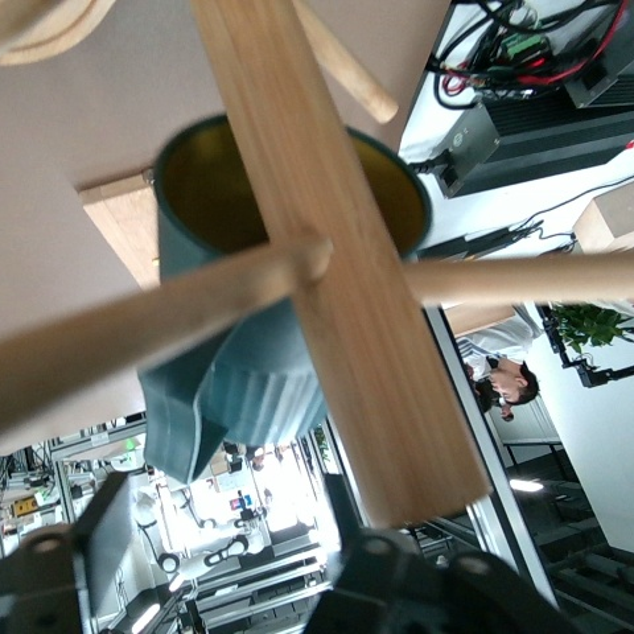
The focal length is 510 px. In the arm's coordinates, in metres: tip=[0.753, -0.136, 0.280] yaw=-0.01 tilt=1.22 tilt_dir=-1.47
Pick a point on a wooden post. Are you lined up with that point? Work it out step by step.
Wooden post: pixel (346, 278)
Going straight down, the gripper lands at: (203, 443)
Offset right in the image ≈ 0.043 m
Offset up in the image ≈ 0.082 m
Image right, in the arm's axes = (cos(yaw), sin(yaw)) = (cos(-0.01), sin(-0.01)) = (1.000, -0.010)
Image up, in the arm's axes = (-sin(yaw), cos(yaw)) = (0.010, 1.000)
Move = offset right · image right + offset up · image up = 0.043 · (1.000, -0.010) + 0.082 · (0.010, 1.000) = (0.044, 0.082) m
Goal = tip + move = (0.753, -0.136) + (0.044, 0.082) = (0.797, -0.054) m
Distance to move = √(0.044² + 0.082²) = 0.093 m
Lined up (within 0.02 m)? 0.093 ≥ 0.02, so no
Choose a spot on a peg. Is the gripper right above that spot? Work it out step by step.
Peg: pixel (83, 344)
Going straight down, the gripper lands at: (203, 443)
Offset right in the image ≈ -0.002 m
Offset up in the image ≈ 0.106 m
Image right, in the arm's axes = (cos(yaw), sin(yaw)) = (cos(-0.01), sin(-0.01)) = (1.000, -0.010)
Image up, in the arm's axes = (-sin(yaw), cos(yaw)) = (0.010, 1.000)
Move = offset right · image right + offset up · image up = -0.002 · (1.000, -0.010) + 0.106 · (0.010, 1.000) = (-0.001, 0.106) m
Goal = tip + move = (0.753, -0.136) + (-0.001, 0.106) = (0.752, -0.030) m
Distance to move = √((-0.001)² + 0.106²) = 0.106 m
Lined up (within 0.02 m)? 0.106 ≥ 0.02, so no
